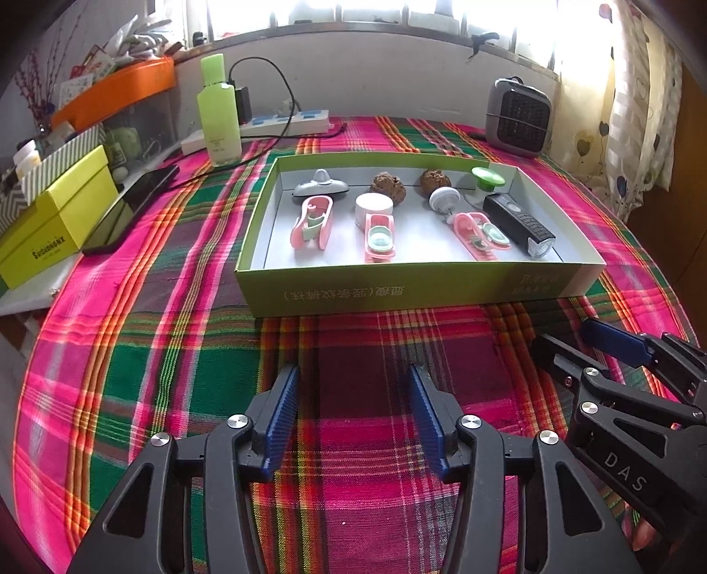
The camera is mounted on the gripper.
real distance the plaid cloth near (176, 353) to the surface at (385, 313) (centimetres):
12.2
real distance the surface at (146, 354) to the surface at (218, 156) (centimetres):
27.0
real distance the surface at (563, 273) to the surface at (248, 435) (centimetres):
18.5
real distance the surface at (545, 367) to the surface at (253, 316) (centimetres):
16.5
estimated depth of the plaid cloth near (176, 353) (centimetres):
13.1
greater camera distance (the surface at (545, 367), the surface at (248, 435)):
surface at (545, 367)
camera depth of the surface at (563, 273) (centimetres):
13.3
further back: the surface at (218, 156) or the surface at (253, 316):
surface at (218, 156)
